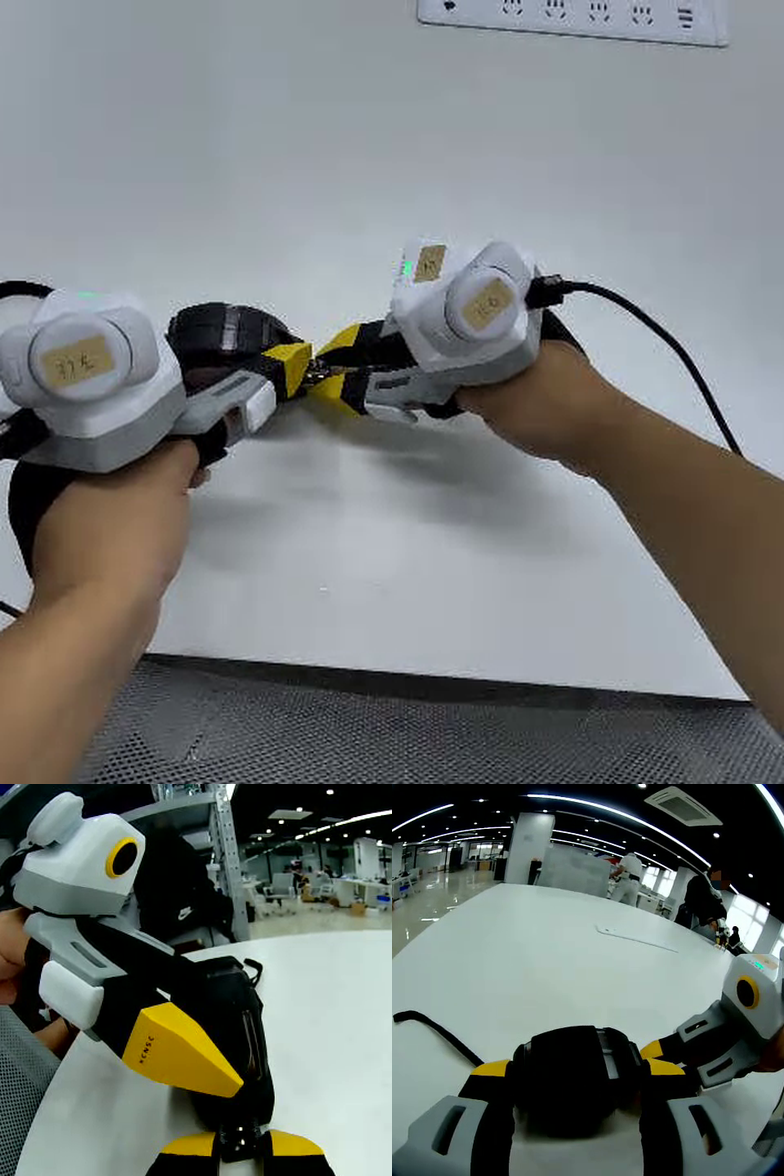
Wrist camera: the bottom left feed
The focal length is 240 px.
- Checking: how far is the small dark hook at (237, 1135) from my camera right now (cm)? Return JSON.
- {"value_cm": 10.7}
- Find the distance between the surface at (323, 1147) and the small dark hook at (237, 1135). Give it in cm. Return JSON.
- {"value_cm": 5.3}
- Distance, the surface at (362, 906) to the surface at (258, 1048) (cm)? Return JSON.
- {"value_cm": 463.9}
- How much further from the lens than the surface at (318, 1142) is the surface at (324, 844) (cm)? Return JSON.
- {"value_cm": 449.8}
- If I'm looking through this camera, how far away is the surface at (258, 1048) (cm)? Return JSON.
- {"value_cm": 11.5}
- Work out how far the surface at (276, 850) is from the camera's viewpoint. Give it in cm. Return JSON.
- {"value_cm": 501.9}
- Check if the surface at (362, 906) is closer to camera than the surface at (323, 1147). Return JSON.
- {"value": false}
- So how far is the surface at (90, 1055) from the surface at (318, 1142) (cm)? Return JSON.
- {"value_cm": 24.5}
